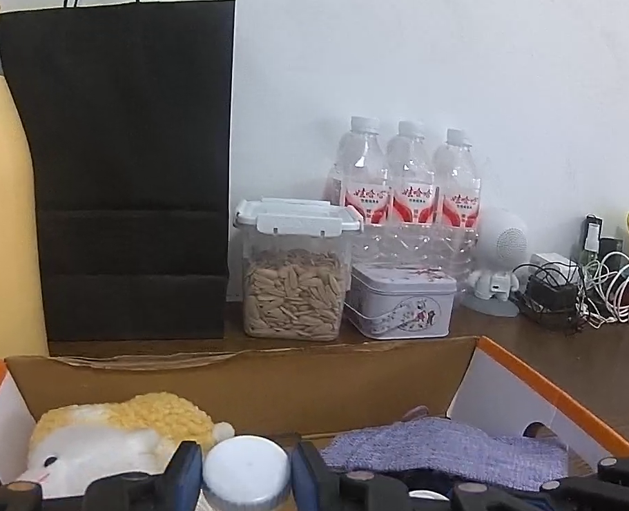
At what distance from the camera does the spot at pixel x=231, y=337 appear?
50.2 cm.
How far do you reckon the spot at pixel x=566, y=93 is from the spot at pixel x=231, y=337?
59.2 cm.
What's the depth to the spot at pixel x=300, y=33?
56.4 cm.
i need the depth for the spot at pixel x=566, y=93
67.9 cm.
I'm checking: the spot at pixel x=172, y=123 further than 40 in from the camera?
No.
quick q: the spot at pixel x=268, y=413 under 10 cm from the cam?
No.
